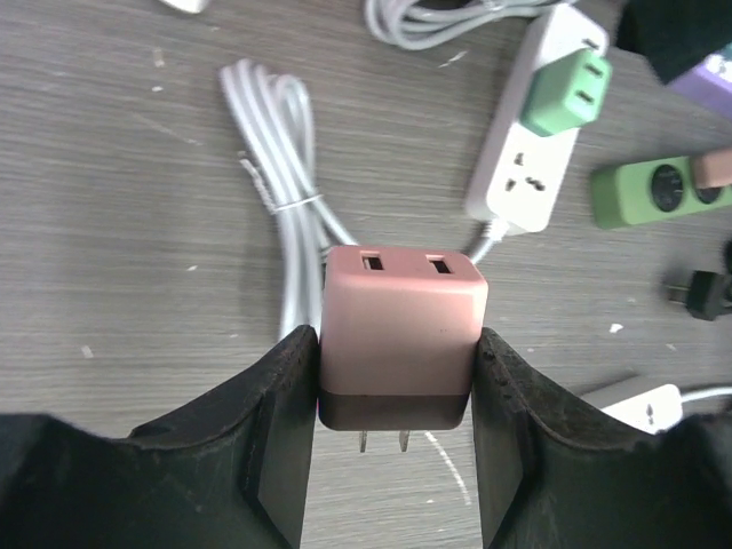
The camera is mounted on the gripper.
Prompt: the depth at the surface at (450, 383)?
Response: Close to 12.6 cm.

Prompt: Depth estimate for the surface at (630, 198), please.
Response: 34.9 cm from the camera.

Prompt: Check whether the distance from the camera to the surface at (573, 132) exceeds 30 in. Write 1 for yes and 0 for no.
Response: 0

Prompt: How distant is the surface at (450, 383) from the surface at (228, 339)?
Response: 19.8 cm or so.

